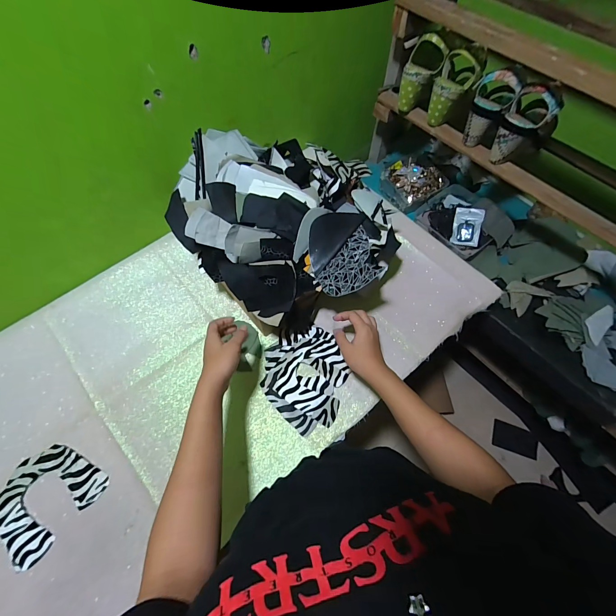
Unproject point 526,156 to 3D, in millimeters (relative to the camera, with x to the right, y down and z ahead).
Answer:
(490, -340, 679)

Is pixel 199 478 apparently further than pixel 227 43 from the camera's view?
No

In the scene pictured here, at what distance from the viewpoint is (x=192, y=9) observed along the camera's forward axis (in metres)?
0.468

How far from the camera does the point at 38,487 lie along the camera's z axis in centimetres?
49.8

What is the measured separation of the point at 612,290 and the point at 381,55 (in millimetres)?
828

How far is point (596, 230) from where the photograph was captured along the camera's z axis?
1.927 ft

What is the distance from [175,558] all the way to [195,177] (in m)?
0.532

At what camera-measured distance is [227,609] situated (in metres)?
0.165

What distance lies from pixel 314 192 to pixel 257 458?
495 millimetres

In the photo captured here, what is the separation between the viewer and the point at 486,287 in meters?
0.655

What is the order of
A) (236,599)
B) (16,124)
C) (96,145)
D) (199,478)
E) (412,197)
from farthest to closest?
1. (412,197)
2. (96,145)
3. (16,124)
4. (199,478)
5. (236,599)

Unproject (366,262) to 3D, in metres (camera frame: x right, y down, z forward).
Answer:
(0.098, -0.076, 0.509)

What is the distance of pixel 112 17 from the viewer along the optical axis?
0.414 meters

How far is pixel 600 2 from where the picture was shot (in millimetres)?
587

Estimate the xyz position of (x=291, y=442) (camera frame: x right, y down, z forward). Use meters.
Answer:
(-0.030, 0.238, 0.538)

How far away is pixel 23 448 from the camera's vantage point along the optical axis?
1.733ft

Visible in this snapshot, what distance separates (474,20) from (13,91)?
29.09 inches

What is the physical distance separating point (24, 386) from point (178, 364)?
284mm

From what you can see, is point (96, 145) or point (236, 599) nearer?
point (236, 599)

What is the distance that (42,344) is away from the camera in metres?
0.605

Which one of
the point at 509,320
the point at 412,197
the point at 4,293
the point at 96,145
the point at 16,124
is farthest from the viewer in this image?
the point at 412,197

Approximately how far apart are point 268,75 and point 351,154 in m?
0.422

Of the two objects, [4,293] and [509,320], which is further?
[509,320]
